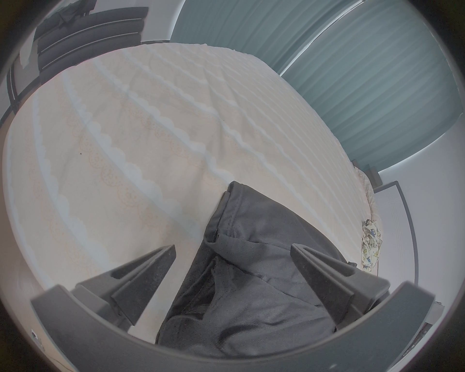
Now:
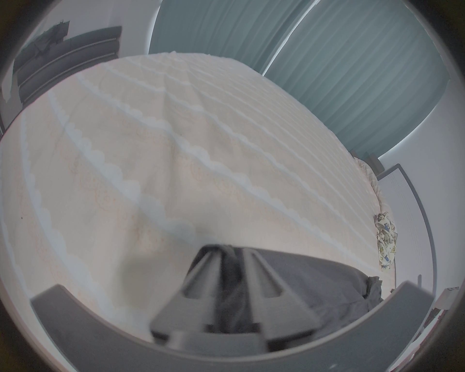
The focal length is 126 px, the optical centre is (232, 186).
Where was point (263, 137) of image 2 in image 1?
[276, 132]
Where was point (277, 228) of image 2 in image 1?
[280, 193]
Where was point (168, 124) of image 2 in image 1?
[215, 111]
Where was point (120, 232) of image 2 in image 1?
[189, 171]
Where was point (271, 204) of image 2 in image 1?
[277, 177]
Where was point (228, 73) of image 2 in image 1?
[251, 72]
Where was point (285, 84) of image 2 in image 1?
[300, 87]
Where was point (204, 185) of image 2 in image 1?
[239, 155]
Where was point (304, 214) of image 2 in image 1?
[300, 192]
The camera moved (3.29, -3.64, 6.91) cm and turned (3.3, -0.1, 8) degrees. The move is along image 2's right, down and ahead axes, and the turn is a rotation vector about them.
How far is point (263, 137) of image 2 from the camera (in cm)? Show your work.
In image 1: (276, 132)
Lens distortion: small
Without the rotation = (276, 132) rotated by (-3.3, 0.1, -8) degrees = (268, 135)
Parallax in x = 268 − 263 = 5 px, too small to triangulate
Estimated depth ≈ 22.2 cm
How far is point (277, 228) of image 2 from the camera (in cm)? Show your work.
In image 1: (280, 193)
Lens distortion: small
Without the rotation = (280, 193) rotated by (-3.3, 0.1, -8) degrees = (281, 193)
Parallax in y = 193 − 228 = -35 px
Pixels from centre = 193 − 186 = 7 px
Depth = (focal length × move down − pixels from centre × move ahead) / parallax = (126 × (-3.64) − 7 × 6.91) / (-35) = (-458.64 − 48.37) / (-35) = -507.01 / (-35) = 14.5 cm
